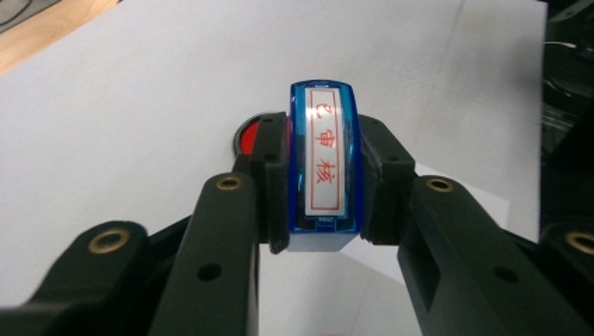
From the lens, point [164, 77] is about 30.8 cm away.
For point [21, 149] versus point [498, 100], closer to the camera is point [21, 149].
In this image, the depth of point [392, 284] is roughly 20.7 cm.
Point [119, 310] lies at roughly 5.2 cm from the camera.
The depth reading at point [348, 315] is 19.5 cm.
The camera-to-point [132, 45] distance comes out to 33.4 cm.
